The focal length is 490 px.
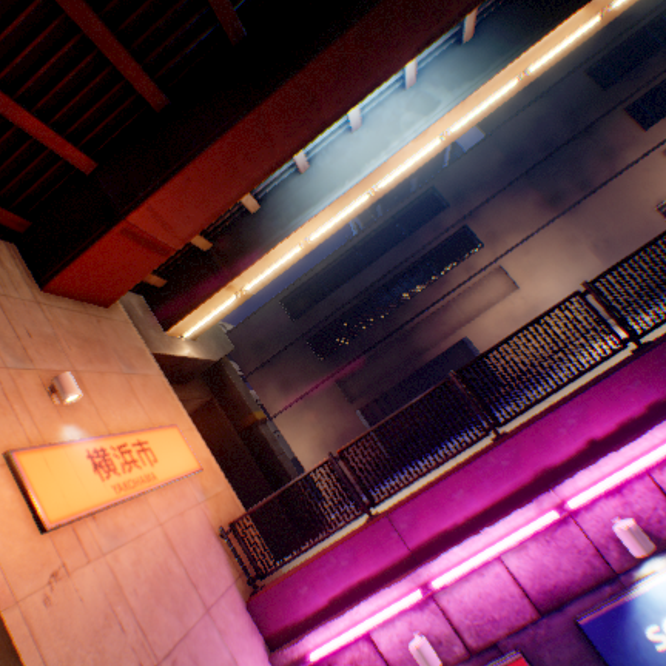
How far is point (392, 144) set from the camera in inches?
537

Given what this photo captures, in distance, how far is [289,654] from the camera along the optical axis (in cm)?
791

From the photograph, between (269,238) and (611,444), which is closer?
(611,444)

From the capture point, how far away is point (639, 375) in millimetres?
7833

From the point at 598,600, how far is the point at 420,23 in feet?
32.6

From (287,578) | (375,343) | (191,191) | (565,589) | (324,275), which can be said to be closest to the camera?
(565,589)

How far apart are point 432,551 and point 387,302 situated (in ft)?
75.8

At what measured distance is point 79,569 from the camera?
5600 mm

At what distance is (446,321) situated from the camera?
2901 cm

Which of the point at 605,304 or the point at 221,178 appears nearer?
the point at 605,304

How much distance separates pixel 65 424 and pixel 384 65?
8.69m

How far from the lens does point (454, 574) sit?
298 inches

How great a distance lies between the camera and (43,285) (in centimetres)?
875

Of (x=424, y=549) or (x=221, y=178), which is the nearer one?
(x=424, y=549)

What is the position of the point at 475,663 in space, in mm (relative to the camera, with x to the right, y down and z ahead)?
(2107, 5018, 7710)

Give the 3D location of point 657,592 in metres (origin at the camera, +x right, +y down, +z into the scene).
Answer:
(4.41, 3.59, 7.36)

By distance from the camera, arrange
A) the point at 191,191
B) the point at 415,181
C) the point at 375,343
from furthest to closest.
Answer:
the point at 415,181 → the point at 375,343 → the point at 191,191

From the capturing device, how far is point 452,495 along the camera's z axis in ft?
26.3

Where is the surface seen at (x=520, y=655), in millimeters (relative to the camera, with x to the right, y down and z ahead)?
(2673, 4715, 7501)

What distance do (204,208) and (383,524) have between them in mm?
6882

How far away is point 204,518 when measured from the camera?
29.1ft

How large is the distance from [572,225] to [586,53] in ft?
31.6

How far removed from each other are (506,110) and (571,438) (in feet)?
87.0
